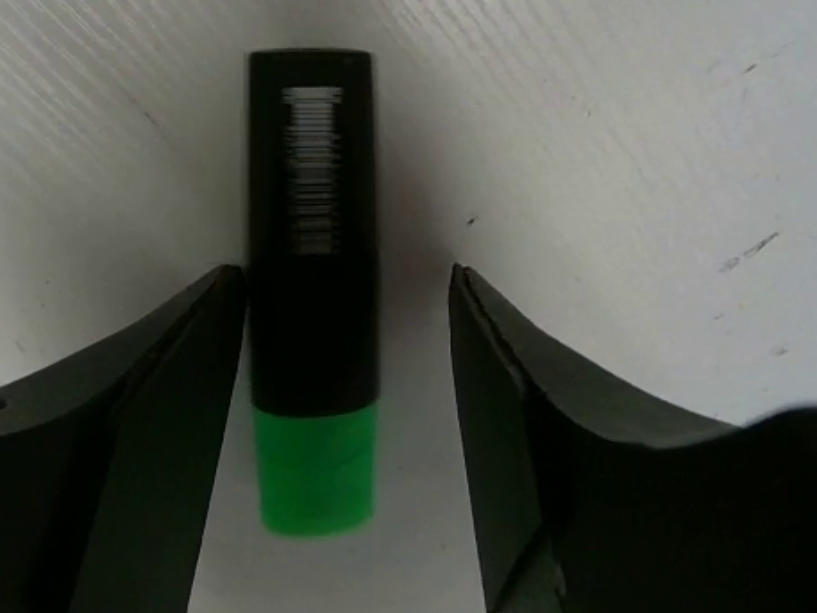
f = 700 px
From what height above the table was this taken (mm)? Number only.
139
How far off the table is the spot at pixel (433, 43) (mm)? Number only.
0
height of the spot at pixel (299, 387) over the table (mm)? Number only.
15
